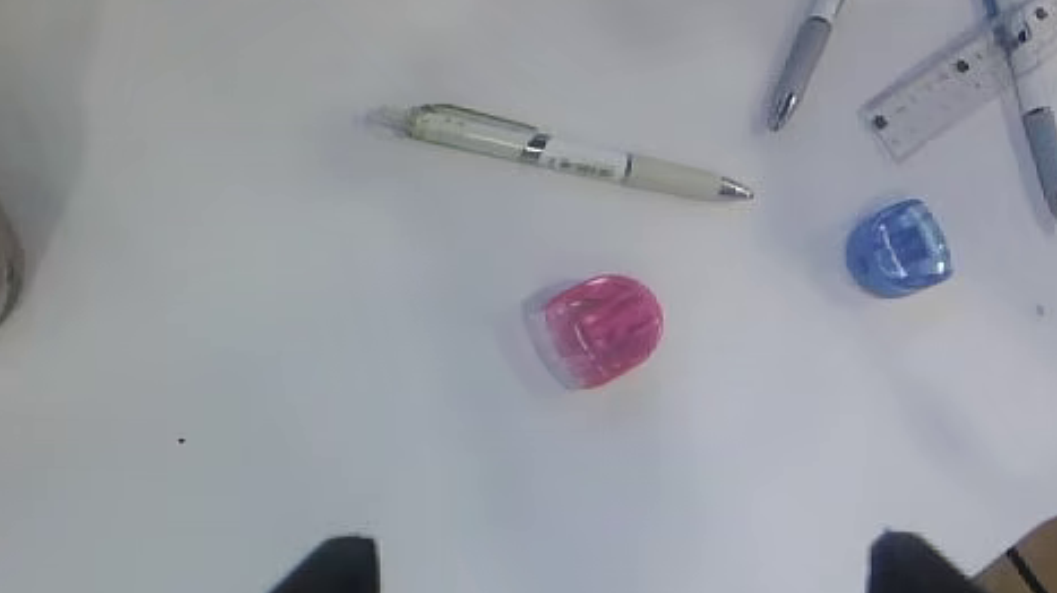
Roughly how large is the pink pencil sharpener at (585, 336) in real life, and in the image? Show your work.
True span: about 4.7 cm
Opposite edges: (545, 357), (658, 300)
Span in pixels = sqrt((658 - 545)^2 + (357 - 300)^2) = 127 px
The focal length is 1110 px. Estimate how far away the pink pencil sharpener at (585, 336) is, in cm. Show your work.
Distance = focal length * true span / span in pixels = 1110 * 4.7 / 127 = 41.1 cm
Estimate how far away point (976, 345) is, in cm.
47.0
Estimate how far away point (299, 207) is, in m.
0.392
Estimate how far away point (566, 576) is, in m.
0.391
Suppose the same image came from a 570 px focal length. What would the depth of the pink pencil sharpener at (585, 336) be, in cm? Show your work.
Distance = focal length * true span / span in pixels = 570 * 4.7 / 127 = 21.1 cm
